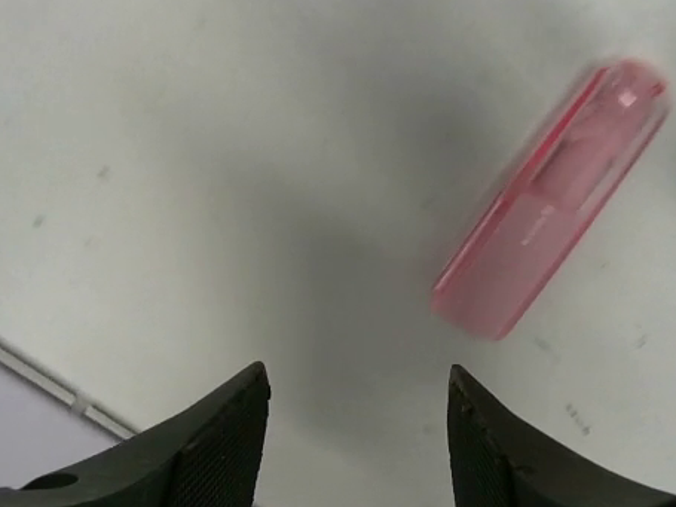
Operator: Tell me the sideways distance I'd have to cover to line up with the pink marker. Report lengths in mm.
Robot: right 48 millimetres
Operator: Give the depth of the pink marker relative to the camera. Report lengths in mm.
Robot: 158 millimetres
